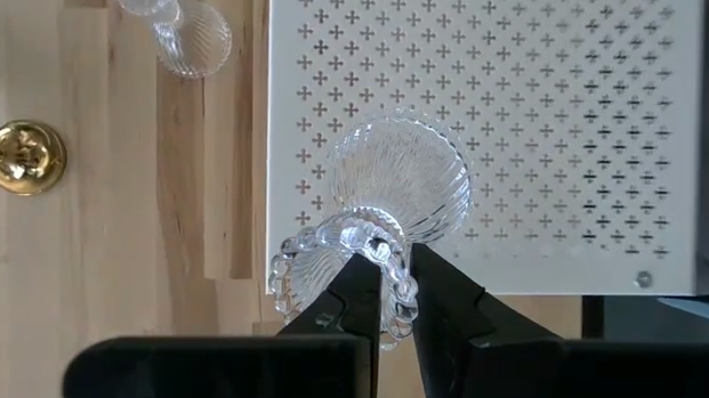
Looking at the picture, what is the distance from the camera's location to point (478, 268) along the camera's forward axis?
0.637 feet

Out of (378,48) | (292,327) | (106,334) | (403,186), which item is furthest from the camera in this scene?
(106,334)

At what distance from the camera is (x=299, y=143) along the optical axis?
19.1 centimetres

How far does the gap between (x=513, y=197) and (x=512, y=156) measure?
0.072 feet

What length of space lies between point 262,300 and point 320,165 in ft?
0.661

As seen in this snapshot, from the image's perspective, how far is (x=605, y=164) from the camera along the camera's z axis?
19.7cm

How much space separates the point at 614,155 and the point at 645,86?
0.042 meters

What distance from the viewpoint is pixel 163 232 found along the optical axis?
0.342 m

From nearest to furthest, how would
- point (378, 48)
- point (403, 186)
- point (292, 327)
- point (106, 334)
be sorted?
point (292, 327), point (403, 186), point (378, 48), point (106, 334)

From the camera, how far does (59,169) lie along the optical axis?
0.335m

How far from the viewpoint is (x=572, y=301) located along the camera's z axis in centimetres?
35.4

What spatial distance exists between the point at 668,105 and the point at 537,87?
0.074m

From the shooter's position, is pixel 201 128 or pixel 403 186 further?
pixel 201 128

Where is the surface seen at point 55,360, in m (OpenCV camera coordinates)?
(-0.276, 0.150, 0.339)

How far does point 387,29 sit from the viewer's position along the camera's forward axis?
0.632 ft

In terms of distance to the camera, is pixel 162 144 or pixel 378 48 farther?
pixel 162 144

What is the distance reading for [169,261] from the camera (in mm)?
342

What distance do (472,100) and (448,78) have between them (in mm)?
17

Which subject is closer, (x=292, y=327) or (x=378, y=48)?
(x=292, y=327)

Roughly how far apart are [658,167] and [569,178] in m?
0.050

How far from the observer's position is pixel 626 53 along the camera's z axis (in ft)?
0.647

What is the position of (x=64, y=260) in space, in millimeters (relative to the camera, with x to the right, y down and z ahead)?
(-267, 57, 339)

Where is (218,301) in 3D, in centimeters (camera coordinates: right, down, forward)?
(-12.7, 9.6, 34.4)
